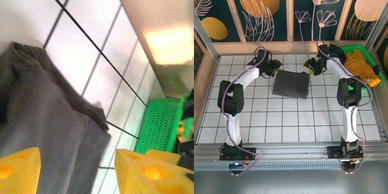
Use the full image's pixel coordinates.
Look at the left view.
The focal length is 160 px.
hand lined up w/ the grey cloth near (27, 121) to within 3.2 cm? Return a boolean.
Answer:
false
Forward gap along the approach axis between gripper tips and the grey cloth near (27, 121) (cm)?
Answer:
7.5
